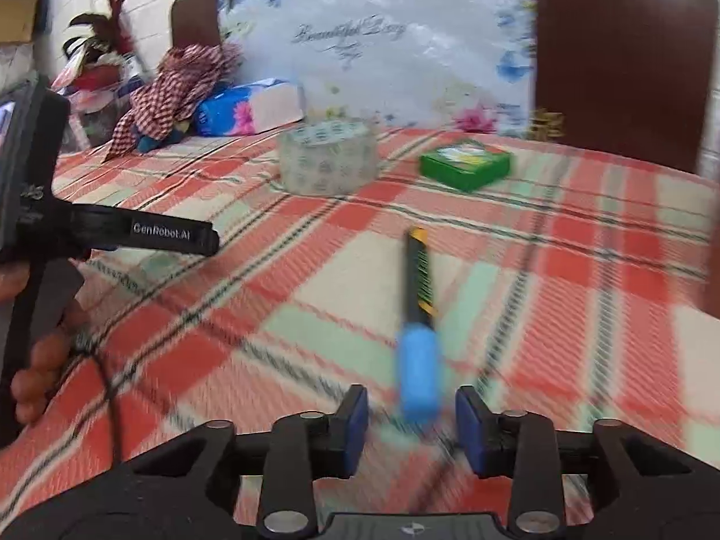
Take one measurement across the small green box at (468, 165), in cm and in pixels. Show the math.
Real size ~ 7.6 cm
Edges: (425, 177), (511, 155)
Apparent size = sqrt((511 - 425)**2 + (177 - 155)**2) = 89 px
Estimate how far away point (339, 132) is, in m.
0.378
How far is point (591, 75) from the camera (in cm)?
39.2
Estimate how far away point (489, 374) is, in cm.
17.9
